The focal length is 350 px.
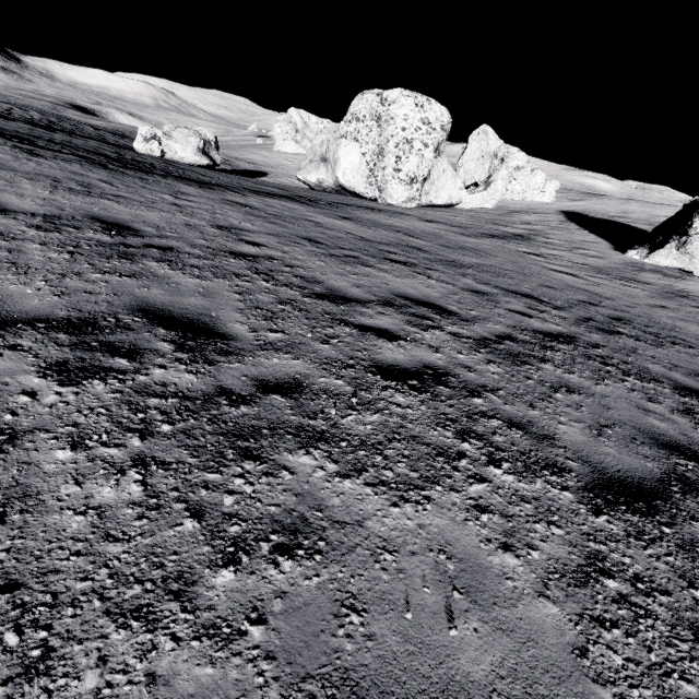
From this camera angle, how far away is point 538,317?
7.39 metres

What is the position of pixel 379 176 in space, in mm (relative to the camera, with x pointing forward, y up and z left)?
(25797, 12778, -2217)

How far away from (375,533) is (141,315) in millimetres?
3180

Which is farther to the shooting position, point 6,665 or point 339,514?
point 339,514

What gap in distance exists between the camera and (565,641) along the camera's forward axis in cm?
175

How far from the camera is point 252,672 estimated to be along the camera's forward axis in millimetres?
1381

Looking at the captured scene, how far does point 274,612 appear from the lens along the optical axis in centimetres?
158

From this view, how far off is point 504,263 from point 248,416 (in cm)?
1241

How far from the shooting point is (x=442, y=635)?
5.40 ft

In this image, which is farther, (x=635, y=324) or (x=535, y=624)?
(x=635, y=324)

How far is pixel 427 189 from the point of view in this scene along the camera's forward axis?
27422 mm

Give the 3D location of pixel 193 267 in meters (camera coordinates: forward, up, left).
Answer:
(5.27, 1.24, 2.35)

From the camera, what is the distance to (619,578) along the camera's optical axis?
7.07 feet

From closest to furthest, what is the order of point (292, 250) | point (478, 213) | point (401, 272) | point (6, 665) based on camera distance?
point (6, 665) → point (292, 250) → point (401, 272) → point (478, 213)

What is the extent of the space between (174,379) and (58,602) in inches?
64.6

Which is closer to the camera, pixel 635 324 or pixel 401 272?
pixel 401 272

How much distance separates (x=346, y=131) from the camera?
26.0m

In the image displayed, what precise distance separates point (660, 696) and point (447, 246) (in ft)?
43.4

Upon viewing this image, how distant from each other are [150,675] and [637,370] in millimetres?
7177

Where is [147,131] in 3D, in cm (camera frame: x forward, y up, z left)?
(2417, 1507, 1394)

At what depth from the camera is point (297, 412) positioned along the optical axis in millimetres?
2844

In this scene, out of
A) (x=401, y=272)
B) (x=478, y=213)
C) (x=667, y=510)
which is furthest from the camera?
(x=478, y=213)

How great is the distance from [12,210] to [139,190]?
4.39m
